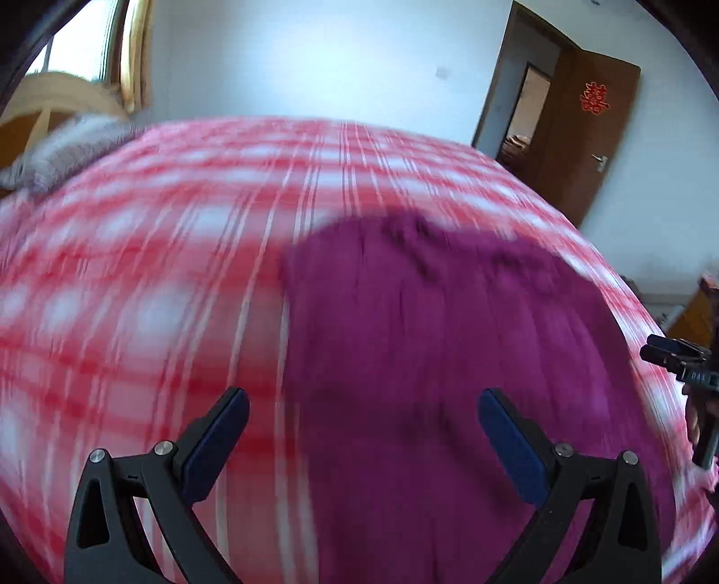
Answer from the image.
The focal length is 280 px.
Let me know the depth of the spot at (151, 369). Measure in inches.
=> 7.8 in
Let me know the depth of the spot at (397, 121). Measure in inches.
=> 64.9 in
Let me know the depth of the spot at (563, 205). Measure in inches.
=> 67.8 in
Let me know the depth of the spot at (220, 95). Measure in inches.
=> 50.7 in
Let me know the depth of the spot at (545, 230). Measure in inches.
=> 23.2 in
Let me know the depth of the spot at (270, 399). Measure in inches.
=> 8.4 in
